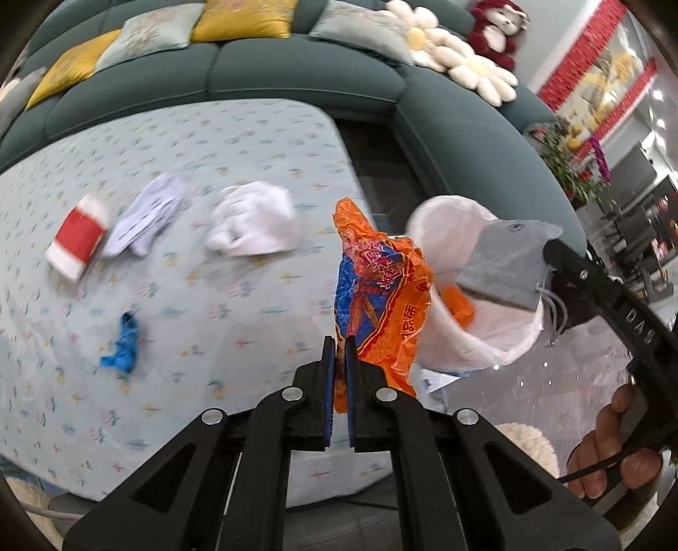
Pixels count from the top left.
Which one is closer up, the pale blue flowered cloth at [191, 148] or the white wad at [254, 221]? the white wad
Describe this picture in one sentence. A black gripper holds a crumpled orange and blue wrapper beside a lined bin, with a few crumpled items on a patterned table and a green sofa behind.
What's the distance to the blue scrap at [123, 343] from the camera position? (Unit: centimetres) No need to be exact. 16 cm
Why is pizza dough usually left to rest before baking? So the yeast can make it rise
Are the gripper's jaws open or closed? The gripper's jaws are closed, or nearly so.
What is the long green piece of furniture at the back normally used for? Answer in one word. Sitting
